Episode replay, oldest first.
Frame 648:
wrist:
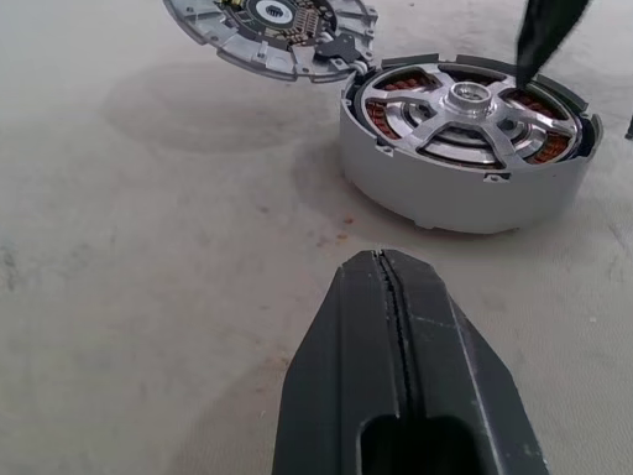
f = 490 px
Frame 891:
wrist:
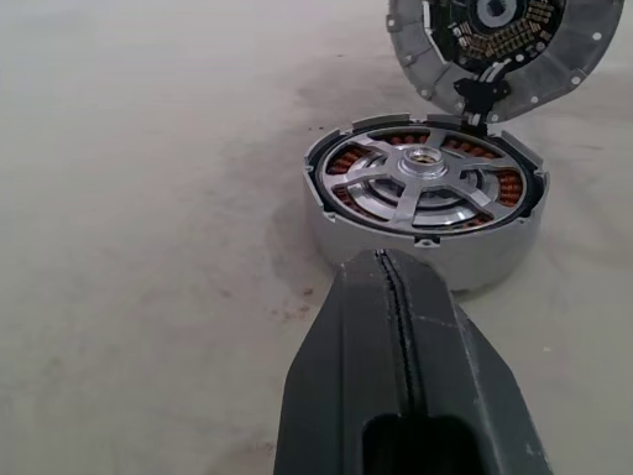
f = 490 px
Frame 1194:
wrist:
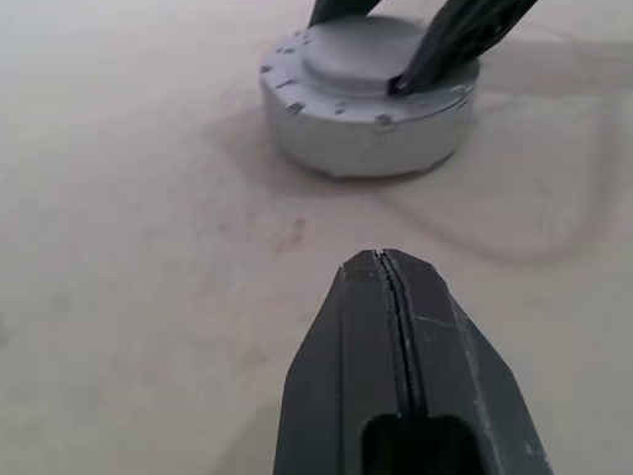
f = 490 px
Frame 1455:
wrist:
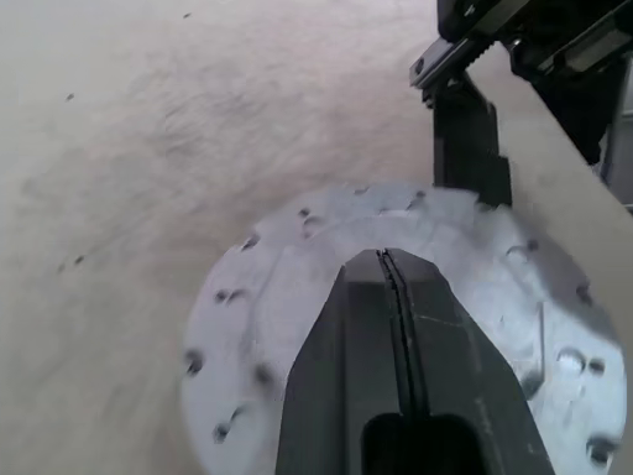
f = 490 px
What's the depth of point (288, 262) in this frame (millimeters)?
124

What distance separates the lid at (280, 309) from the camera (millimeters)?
113

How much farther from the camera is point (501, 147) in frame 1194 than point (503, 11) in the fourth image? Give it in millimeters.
85

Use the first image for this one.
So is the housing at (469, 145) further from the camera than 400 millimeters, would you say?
No

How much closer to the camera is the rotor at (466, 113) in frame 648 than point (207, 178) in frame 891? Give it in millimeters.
73

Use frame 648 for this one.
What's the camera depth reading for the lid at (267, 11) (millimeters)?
195

